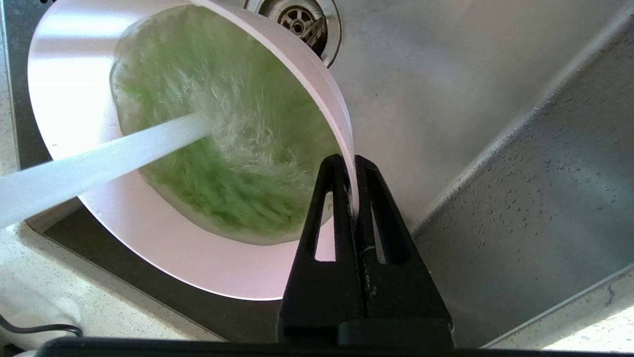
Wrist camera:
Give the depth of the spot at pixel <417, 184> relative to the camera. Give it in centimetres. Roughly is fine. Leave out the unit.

40

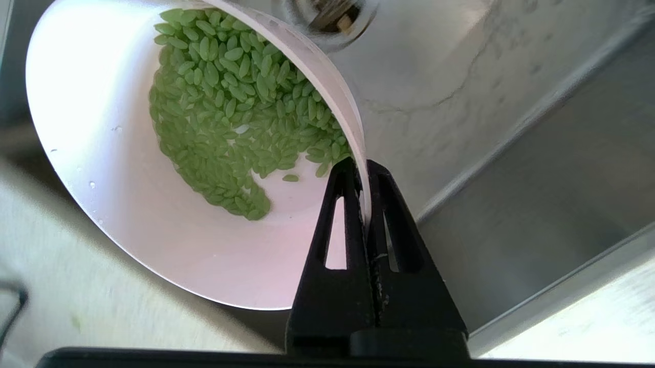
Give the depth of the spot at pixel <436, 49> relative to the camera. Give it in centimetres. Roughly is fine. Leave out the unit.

37

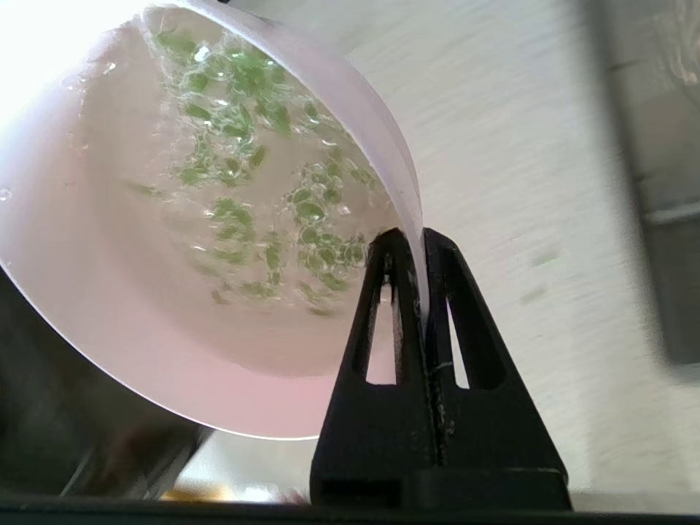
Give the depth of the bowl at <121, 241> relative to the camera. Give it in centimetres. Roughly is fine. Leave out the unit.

20

